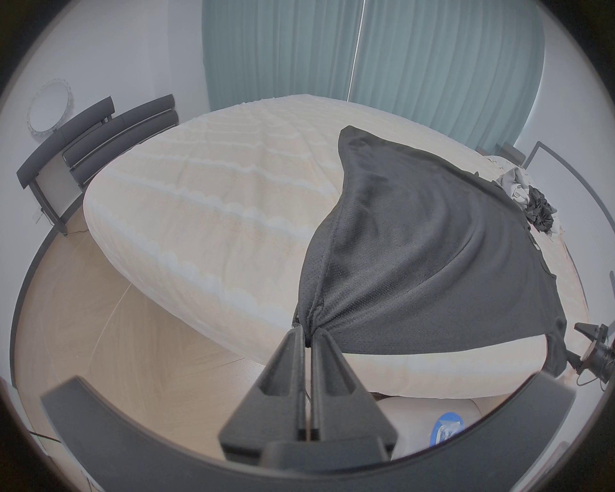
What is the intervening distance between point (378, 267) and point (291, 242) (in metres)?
0.075

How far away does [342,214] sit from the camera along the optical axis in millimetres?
152

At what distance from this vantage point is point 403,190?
0.207m

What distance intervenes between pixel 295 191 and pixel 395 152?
268mm

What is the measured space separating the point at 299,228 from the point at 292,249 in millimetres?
24

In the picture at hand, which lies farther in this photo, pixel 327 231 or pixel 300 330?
pixel 327 231

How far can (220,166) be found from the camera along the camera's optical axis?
0.686ft

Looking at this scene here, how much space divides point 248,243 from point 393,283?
0.123m

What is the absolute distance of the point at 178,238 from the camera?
0.441 feet

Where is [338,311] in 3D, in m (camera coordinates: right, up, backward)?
(0.021, -0.042, -0.102)

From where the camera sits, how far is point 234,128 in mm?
329

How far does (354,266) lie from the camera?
0.126 meters

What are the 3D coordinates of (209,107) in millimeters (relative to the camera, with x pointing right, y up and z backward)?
(-1182, 1693, -1472)

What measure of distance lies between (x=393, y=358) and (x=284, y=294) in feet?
0.309

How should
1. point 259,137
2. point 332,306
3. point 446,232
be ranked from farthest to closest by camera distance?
point 259,137
point 446,232
point 332,306

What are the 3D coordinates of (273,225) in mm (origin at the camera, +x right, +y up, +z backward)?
(-31, 19, -151)

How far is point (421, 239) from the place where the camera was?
0.150 metres

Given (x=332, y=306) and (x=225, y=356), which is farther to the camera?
(x=225, y=356)

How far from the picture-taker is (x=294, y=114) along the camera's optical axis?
447mm

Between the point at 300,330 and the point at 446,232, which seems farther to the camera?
the point at 446,232

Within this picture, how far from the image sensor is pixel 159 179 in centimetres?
18.6

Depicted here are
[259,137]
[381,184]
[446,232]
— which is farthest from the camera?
[259,137]

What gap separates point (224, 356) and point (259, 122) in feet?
2.162
